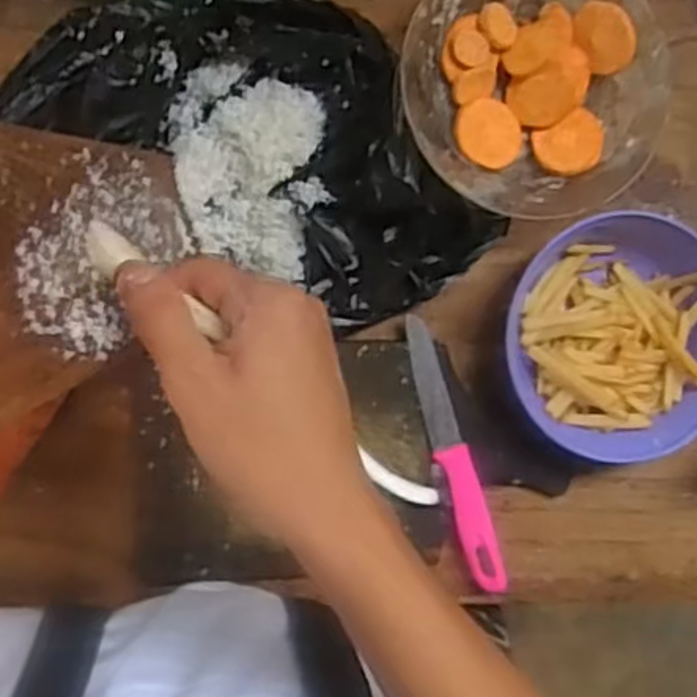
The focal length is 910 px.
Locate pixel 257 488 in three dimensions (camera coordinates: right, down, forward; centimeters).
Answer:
(-3.3, 5.1, 34.4)

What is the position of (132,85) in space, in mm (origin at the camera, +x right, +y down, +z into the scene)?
(-117, -142, 488)

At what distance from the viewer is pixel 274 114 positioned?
20.80 inches

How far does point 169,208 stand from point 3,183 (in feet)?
0.624

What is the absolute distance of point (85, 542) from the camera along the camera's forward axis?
0.557 metres

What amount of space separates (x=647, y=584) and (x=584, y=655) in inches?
45.46

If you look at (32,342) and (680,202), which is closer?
(32,342)

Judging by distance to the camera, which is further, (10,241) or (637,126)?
(637,126)

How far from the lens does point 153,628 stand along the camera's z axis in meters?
0.482

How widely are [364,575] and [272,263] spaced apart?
250 mm

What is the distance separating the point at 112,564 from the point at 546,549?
272 mm

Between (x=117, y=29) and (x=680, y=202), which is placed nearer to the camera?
(x=117, y=29)

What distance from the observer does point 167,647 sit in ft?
1.520

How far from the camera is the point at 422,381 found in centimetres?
56.3

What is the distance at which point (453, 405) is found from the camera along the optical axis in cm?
57.4

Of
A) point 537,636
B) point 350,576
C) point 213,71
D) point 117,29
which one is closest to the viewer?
point 350,576

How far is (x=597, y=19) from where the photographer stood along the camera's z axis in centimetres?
54.2

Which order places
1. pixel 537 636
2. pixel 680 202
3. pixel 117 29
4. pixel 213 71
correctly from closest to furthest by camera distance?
pixel 117 29, pixel 213 71, pixel 680 202, pixel 537 636

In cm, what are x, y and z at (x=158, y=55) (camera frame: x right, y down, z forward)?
(-10.4, -15.9, 48.8)

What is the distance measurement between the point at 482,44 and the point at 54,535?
387 millimetres

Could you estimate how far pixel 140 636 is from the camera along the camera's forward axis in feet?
1.549

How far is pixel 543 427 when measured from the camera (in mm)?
550

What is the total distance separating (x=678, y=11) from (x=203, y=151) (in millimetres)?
336
